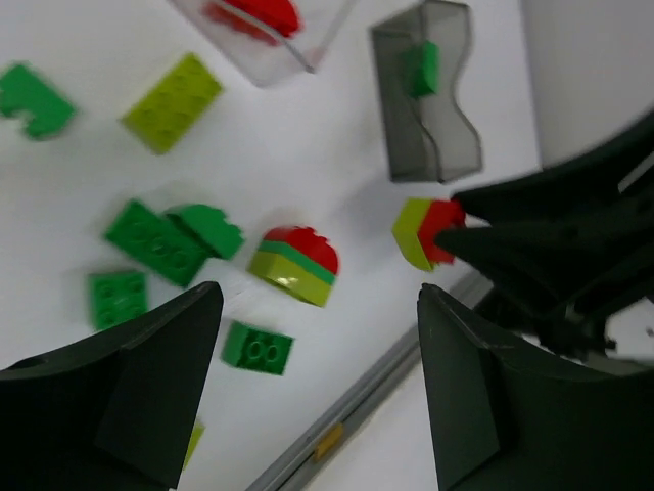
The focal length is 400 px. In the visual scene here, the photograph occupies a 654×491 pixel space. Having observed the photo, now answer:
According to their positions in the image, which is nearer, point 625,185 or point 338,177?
point 625,185

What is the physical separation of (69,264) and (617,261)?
0.295 meters

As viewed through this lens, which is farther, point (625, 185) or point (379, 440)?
point (379, 440)

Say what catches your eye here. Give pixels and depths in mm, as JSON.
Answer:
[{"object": "dark grey container", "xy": [424, 102], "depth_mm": 442}]

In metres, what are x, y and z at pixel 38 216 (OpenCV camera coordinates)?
(-0.164, -0.019, 0.226)

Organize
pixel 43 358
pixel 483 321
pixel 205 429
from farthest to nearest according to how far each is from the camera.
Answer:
pixel 205 429 → pixel 483 321 → pixel 43 358

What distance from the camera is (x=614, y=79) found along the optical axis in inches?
23.66

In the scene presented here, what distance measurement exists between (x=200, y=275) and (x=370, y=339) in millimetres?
201

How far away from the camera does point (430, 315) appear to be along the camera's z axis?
4.84 inches

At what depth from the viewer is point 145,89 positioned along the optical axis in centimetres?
25.8

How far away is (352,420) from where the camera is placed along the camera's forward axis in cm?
40.7

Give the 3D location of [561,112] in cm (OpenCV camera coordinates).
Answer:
(39.5, -23.1, 66.9)

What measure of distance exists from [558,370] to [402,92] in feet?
1.308

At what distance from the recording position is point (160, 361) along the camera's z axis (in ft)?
0.331

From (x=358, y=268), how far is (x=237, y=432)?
0.596 feet

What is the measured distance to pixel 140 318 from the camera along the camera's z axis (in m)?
0.106

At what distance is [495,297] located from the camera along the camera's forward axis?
56.8 centimetres

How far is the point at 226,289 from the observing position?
306mm
